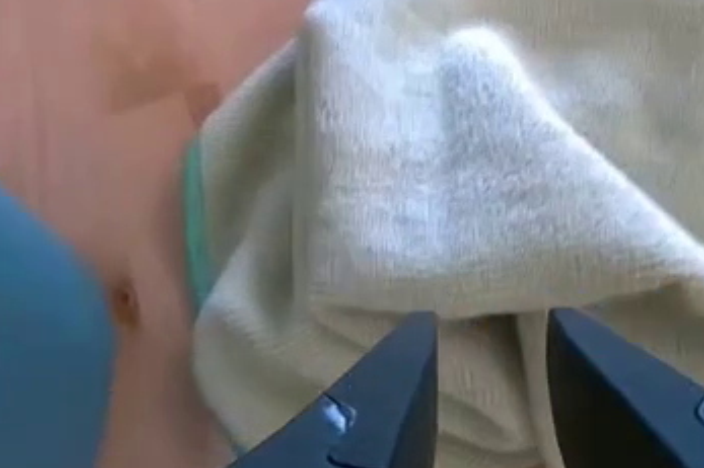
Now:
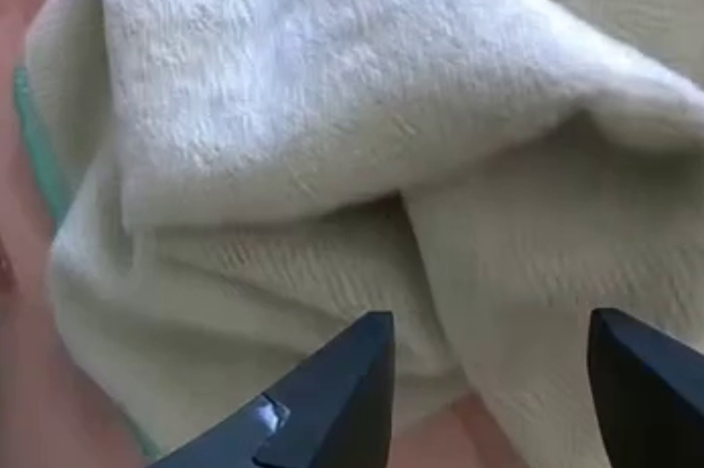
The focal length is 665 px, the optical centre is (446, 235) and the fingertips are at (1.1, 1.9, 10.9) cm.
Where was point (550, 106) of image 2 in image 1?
[657, 277]
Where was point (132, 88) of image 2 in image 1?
[338, 199]
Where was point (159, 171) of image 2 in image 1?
[355, 266]
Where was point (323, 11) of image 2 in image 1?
[494, 175]
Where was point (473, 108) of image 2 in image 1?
[605, 269]
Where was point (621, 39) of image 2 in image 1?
[699, 239]
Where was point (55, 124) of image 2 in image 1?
[215, 198]
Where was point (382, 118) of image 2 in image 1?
[538, 263]
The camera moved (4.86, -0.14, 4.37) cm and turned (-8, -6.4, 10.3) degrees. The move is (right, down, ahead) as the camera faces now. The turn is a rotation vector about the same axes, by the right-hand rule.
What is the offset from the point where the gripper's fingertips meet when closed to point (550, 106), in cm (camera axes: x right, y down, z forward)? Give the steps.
In image 1: (657, 277)
Lens distortion: small
Without the rotation = (657, 277) rotated by (8, 6.4, -10.3) degrees = (739, 137)
Disparity in x = 739 − 550 = 189 px
Pixels from centre = 739 − 446 = 293 px
Depth = (focal length × move right − pixels from centre × move ahead) ÷ disparity = (665 × 4.86 − 293 × 4.37) ÷ 189 = (3231.9 − 1280.41) ÷ 189 = 1951.49 ÷ 189 = 10.3 cm
Right of the camera = (x − centre x) × depth ÷ focal length = (550 − 446) × 10.3 ÷ 665 = 1.6 cm
Down from the camera = (y − centre y) × depth ÷ focal length = (106 − 235) × 10.3 ÷ 665 = -2.0 cm
From the fingertips = (right, down, depth) − fingertips = (1.6, -2.0, 10.3) − (1.1, 1.9, 10.9) = (0.5, -3.9, -0.6) cm
If I closed now, would that point be between the fingertips? no
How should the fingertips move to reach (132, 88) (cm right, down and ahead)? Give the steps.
In image 1: (338, 199)
Lens distortion: small
Without the rotation = (338, 199) rotated by (8, 6.4, -10.3) degrees = (399, 119)
Disparity in x = 399 − 132 = 267 px
Pixels from centre = 399 − 446 = -47 px
Depth = (focal length × move right − pixels from centre × move ahead) ÷ disparity = (665 × 4.86 − (-47) × 4.37) ÷ 267 = (3231.9 − (-205.39)) ÷ 267 = 3437.29 ÷ 267 = 12.9 cm
Right of the camera = (x − centre x) × depth ÷ focal length = (132 − 446) × 12.9 ÷ 665 = -6.1 cm
Down from the camera = (y − centre y) × depth ÷ focal length = (88 − 235) × 12.9 ÷ 665 = -2.9 cm
From the fingertips = (right, down, depth) − fingertips = (-6.1, -2.9, 12.9) − (1.1, 1.9, 10.9) = (-7.2, -4.8, 2.0) cm
If I closed now, would that point be between the fingertips? no
